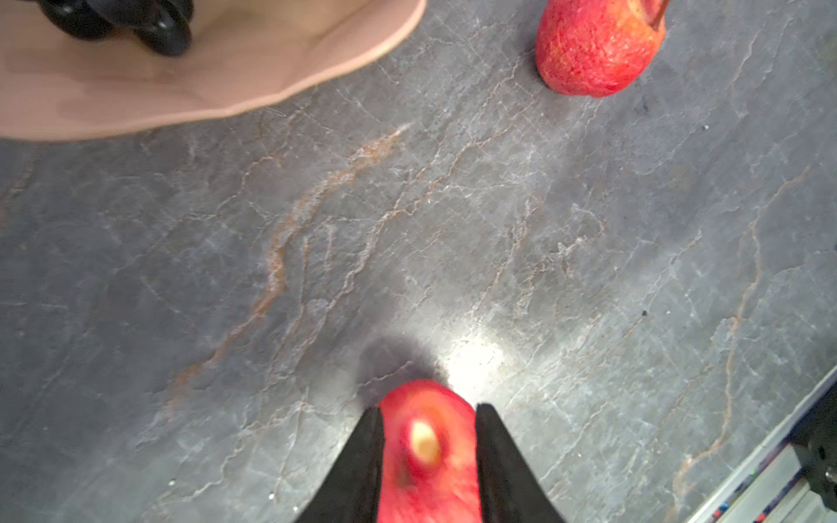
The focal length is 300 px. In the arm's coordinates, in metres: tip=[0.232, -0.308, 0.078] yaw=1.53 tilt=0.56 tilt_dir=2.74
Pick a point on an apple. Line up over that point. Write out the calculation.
Apple: at (425, 475)
Spot straight below the gripper: (392, 366)
Offset right in the image: about 0.006 m
Offset up in the image: about -0.024 m
Image right, in the arm's axes = (cos(yaw), sin(yaw)) = (cos(1.53), sin(1.53)) = (0.041, 0.999)
Image up, in the arm's axes = (-sin(yaw), cos(yaw)) = (-0.999, 0.041)
Move = offset right * image right + offset up * image up = 0.006 * (0.041, 0.999) + (-0.024) * (-0.999, 0.041) = (0.024, 0.005) m
Target = tip + move = (0.232, -0.308) + (0.024, 0.005) = (0.256, -0.303) m
Distance to move = sqrt(0.024^2 + 0.005^2) = 0.025 m
Lined up to begin with (within 0.02 m)? 0.025 >= 0.02, so no
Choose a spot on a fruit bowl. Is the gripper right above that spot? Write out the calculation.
Fruit bowl: at (271, 68)
Spot straight below the gripper: (392, 366)
Offset right in the image: about -0.051 m
Offset up in the image: about 0.118 m
Image right, in the arm's axes = (cos(yaw), sin(yaw)) = (cos(1.53), sin(1.53)) = (0.041, 0.999)
Image up, in the arm's axes = (-sin(yaw), cos(yaw)) = (-0.999, 0.041)
Move = offset right * image right + offset up * image up = -0.051 * (0.041, 0.999) + 0.118 * (-0.999, 0.041) = (-0.120, -0.046) m
Target = tip + move = (0.232, -0.308) + (-0.120, -0.046) = (0.112, -0.354) m
Distance to move = sqrt((-0.120)^2 + (-0.046)^2) = 0.129 m
Lined up (within 0.02 m)? 0.129 >= 0.02, so no
